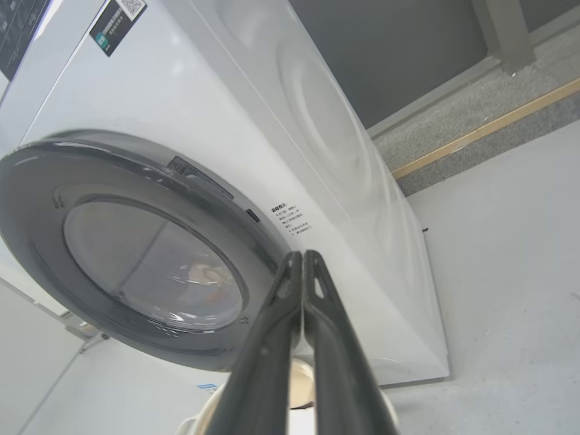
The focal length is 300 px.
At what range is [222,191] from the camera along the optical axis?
0.34 meters

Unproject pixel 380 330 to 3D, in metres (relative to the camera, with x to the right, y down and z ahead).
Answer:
(0.143, 0.180, 0.468)

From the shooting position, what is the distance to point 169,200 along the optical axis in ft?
1.13

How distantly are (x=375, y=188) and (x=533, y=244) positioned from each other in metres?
0.39

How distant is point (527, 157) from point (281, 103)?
0.81 meters

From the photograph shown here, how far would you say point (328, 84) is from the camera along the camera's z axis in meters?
0.59

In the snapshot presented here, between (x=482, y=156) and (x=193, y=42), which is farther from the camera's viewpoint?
(x=482, y=156)

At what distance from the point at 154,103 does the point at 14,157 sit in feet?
0.66

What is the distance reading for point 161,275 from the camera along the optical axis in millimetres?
610

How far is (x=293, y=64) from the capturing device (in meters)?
0.46

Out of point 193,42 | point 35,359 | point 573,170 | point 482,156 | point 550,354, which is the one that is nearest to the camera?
point 193,42

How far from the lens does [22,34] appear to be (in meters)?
0.30

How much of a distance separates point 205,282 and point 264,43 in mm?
454

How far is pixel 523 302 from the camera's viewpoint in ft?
1.81

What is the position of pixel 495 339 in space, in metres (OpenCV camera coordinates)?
(0.387, 0.231, 0.538)

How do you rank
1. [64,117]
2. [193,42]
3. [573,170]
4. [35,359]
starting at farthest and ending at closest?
[35,359], [573,170], [64,117], [193,42]

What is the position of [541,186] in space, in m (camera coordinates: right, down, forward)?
(0.635, -0.079, 0.709)

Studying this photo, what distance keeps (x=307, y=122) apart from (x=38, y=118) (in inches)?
12.99

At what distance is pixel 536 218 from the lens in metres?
0.66

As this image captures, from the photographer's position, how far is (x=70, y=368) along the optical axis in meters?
1.92

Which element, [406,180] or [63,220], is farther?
[406,180]

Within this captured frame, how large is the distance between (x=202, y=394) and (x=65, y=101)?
3.107 ft

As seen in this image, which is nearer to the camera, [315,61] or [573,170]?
[315,61]
